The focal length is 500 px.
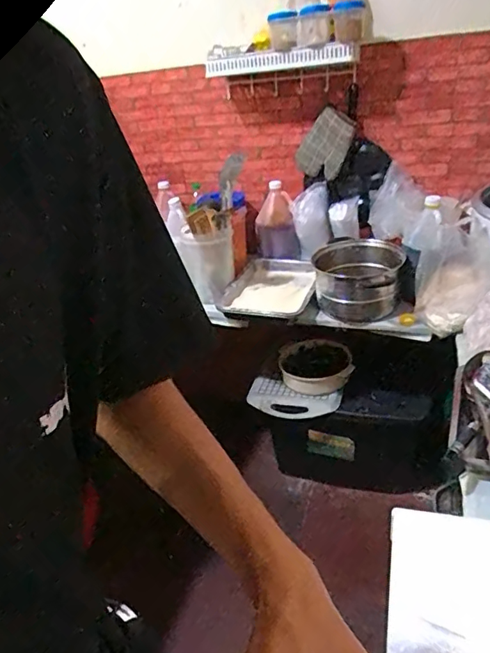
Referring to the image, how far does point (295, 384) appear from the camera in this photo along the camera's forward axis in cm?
162.3

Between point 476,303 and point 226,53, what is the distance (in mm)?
993

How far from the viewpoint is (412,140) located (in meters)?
1.460

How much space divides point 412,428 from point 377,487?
0.226 meters

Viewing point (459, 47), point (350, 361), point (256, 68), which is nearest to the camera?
point (459, 47)

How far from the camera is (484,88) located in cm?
136.2

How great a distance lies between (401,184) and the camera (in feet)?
4.643

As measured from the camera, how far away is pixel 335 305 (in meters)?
1.383

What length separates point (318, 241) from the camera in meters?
1.608

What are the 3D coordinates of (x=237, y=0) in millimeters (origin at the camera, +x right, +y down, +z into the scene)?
(-21, -924, 1416)

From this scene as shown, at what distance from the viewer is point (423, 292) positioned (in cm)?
131.7

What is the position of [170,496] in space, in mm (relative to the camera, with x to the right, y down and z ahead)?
(-55, 127, 372)

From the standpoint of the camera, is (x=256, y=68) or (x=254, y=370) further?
(x=254, y=370)

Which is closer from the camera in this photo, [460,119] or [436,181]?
[460,119]

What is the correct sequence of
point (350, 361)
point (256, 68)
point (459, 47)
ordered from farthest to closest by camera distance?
point (350, 361) > point (256, 68) > point (459, 47)

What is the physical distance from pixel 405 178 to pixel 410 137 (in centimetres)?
11.8

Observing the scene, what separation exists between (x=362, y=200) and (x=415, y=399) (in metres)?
0.639

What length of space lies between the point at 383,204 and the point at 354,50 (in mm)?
430

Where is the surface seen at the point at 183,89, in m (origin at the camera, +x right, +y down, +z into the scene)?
(-0.202, -0.779, 1.641)

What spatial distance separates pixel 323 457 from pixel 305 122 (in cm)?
106.0

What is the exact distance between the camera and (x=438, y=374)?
4.758ft

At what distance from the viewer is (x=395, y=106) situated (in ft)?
4.685

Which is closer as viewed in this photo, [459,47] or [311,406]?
[459,47]
